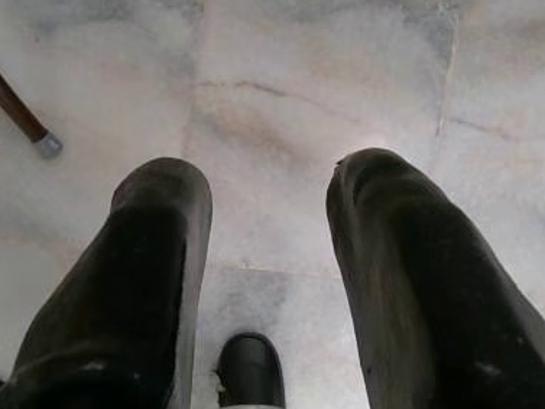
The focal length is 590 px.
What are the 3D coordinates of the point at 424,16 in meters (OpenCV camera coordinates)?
(0.173, -0.213, 0.681)

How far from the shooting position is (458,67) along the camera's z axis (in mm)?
678

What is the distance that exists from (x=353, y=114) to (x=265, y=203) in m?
0.141

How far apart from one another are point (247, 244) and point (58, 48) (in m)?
0.315

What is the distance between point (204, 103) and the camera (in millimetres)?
671

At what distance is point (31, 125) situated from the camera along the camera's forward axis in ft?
2.051

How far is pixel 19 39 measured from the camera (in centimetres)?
67.5

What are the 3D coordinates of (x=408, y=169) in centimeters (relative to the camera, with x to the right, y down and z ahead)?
(2.1, -0.5, 9.3)

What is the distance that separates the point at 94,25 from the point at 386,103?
1.137 feet

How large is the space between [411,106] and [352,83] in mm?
72

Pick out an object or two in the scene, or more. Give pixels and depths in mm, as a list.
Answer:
- floor [539, 64]: 680 mm

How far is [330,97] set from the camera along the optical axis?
26.49 inches

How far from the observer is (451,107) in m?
0.674

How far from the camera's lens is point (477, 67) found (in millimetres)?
678

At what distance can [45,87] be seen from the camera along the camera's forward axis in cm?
67.1
